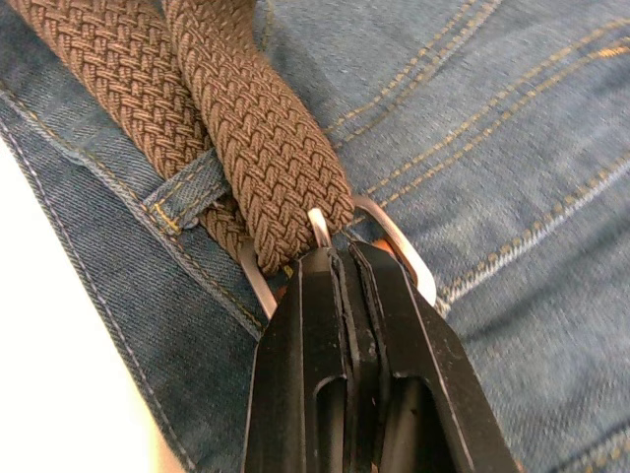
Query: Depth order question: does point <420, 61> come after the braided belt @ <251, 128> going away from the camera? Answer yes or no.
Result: yes
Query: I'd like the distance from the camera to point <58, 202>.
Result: 4.8 inches
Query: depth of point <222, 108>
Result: 4.0 inches
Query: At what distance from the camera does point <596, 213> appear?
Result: 4.7 inches
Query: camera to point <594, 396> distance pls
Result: 4.0 inches
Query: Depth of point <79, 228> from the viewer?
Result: 4.7 inches
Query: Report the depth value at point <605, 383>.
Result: 4.1 inches
